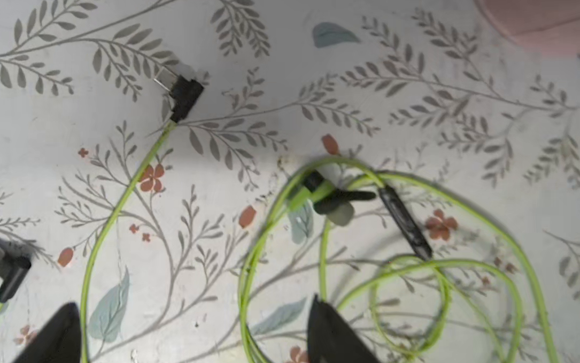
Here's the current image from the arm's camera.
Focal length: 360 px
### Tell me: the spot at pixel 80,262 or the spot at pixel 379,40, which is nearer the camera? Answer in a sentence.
Pretty sure it's the spot at pixel 80,262.

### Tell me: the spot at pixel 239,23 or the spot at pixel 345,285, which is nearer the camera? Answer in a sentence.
Pretty sure it's the spot at pixel 239,23.

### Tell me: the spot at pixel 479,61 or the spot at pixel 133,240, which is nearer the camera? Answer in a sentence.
Pretty sure it's the spot at pixel 133,240.

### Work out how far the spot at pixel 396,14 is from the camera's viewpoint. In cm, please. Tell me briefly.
18.2 centimeters, roughly.

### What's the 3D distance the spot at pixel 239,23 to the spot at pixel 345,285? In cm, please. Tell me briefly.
12.5 centimeters

